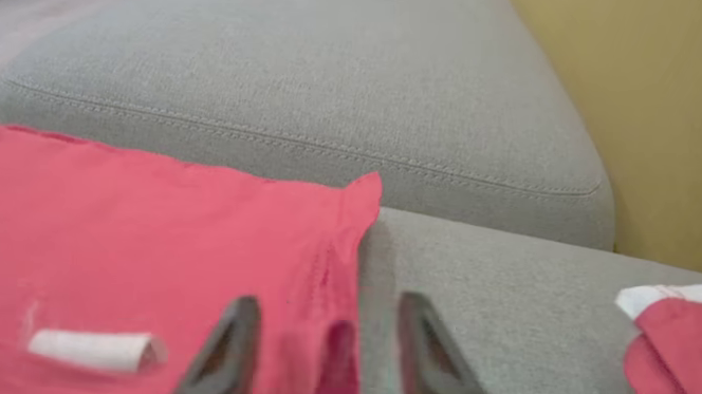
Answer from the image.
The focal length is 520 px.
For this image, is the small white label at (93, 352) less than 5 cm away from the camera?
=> no
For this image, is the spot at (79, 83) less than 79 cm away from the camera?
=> yes
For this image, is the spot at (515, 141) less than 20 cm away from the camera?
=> no
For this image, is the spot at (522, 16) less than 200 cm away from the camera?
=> yes
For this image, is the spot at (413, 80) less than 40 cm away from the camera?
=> no
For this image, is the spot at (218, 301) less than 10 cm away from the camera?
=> no
